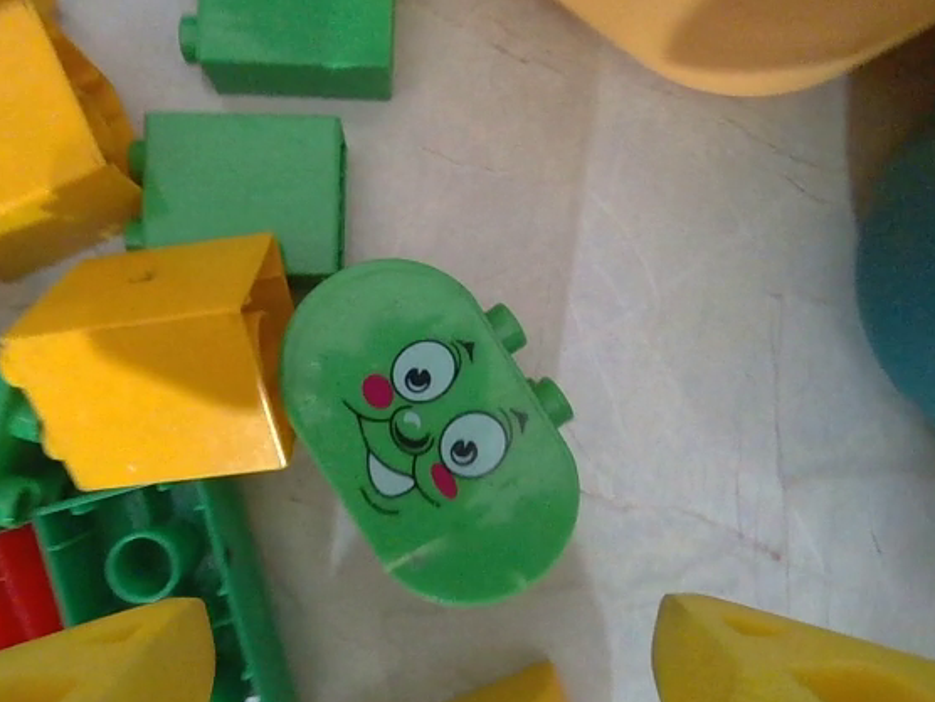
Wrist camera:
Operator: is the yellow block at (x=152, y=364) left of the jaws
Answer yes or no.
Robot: Yes
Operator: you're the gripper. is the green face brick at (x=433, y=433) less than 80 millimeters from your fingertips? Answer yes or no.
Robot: Yes
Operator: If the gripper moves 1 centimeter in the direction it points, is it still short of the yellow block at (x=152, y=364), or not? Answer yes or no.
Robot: Yes
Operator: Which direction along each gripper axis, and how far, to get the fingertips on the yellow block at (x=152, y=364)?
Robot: 43 millimeters left, 30 millimeters up and 25 millimeters forward
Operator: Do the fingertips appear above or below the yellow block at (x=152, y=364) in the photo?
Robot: Below
